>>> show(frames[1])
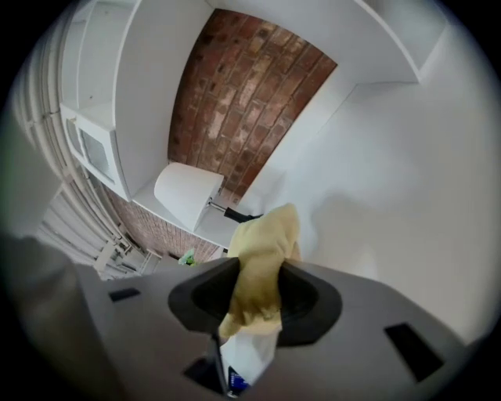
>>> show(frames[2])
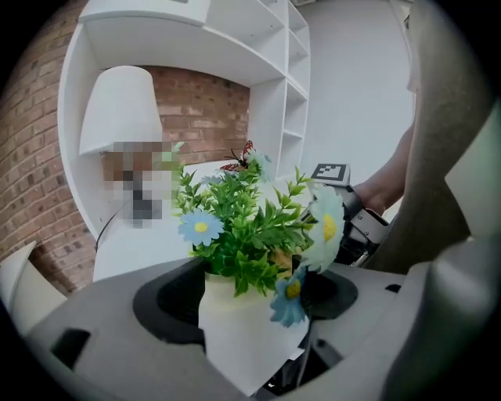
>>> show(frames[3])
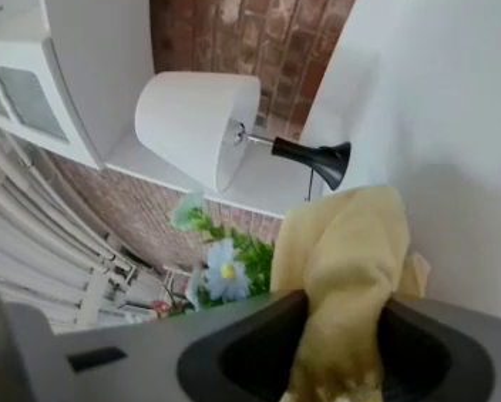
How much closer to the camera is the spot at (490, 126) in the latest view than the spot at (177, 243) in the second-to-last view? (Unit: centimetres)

14.2 centimeters.

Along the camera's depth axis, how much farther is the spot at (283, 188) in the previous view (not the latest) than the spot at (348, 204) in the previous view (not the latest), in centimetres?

40.2 centimeters.

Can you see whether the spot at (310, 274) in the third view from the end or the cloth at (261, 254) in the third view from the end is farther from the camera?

The cloth at (261, 254) in the third view from the end.

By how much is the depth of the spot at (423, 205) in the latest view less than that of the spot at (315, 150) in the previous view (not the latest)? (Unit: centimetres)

55.0 centimeters.

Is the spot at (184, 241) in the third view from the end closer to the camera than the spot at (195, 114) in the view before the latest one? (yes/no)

No.

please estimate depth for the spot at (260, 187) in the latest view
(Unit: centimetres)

48.7 centimeters.

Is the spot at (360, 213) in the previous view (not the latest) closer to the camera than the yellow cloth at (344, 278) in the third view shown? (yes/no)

No.

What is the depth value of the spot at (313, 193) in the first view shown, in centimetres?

24.4 centimeters.

